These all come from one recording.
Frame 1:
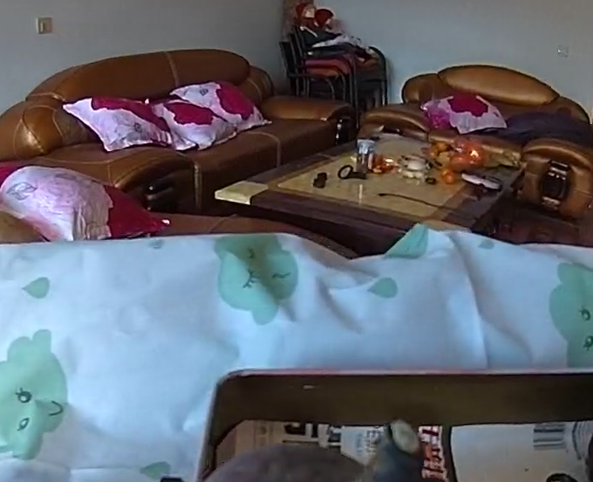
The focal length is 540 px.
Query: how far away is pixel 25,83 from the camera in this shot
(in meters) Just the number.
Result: 2.42
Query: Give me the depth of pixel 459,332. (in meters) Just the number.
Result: 0.24
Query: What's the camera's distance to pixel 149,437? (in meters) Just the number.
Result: 0.22
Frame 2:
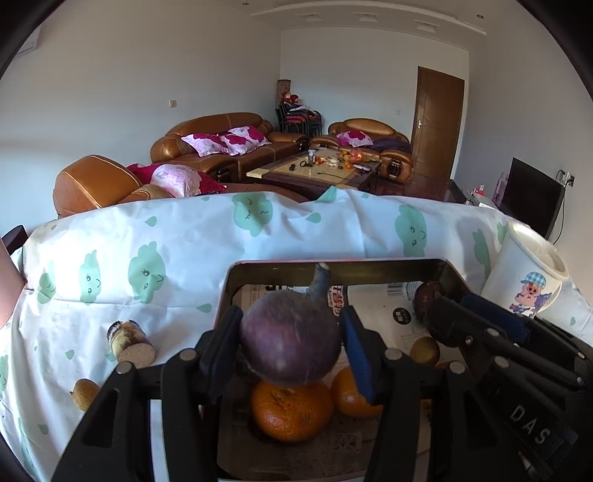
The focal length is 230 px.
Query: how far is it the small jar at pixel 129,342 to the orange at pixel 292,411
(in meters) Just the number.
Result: 0.12
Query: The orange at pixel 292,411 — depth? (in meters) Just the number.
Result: 0.09
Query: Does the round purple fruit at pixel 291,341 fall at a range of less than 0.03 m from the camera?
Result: No
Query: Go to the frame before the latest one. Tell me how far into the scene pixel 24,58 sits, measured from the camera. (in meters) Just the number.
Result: 2.38
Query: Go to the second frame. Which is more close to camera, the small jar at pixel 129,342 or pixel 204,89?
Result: small jar at pixel 129,342
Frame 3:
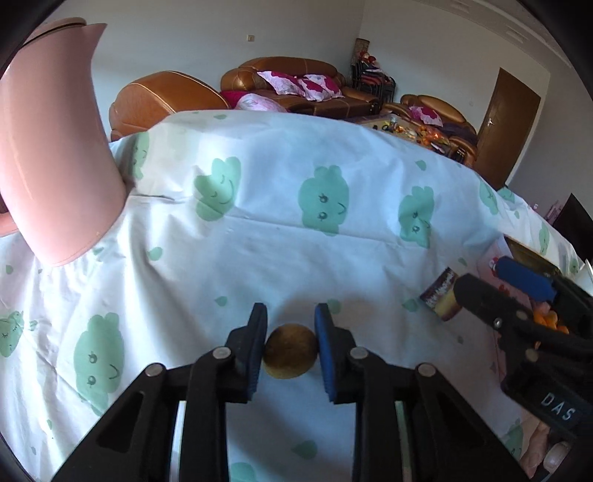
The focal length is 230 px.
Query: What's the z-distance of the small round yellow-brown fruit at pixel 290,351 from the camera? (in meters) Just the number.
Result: 0.10
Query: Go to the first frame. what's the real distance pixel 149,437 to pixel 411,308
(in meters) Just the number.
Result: 0.13
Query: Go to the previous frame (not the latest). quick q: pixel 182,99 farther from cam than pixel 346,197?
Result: Yes
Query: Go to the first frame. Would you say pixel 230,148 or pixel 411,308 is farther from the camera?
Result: pixel 230,148
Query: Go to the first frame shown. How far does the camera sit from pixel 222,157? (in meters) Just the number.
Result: 2.44
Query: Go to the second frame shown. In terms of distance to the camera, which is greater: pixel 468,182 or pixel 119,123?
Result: pixel 468,182
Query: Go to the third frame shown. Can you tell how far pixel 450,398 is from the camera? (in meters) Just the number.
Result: 0.05
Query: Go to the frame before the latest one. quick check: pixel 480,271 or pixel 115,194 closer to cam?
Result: pixel 480,271
